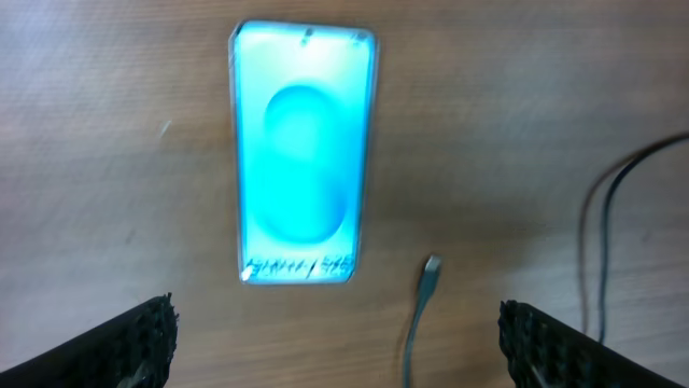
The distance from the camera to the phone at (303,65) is 17.4 centimetres.
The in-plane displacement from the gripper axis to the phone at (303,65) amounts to 2.0 centimetres left and 5.4 centimetres up.
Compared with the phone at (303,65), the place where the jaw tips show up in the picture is lower.
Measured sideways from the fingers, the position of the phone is 2.0 centimetres left.
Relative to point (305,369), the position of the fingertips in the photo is higher.
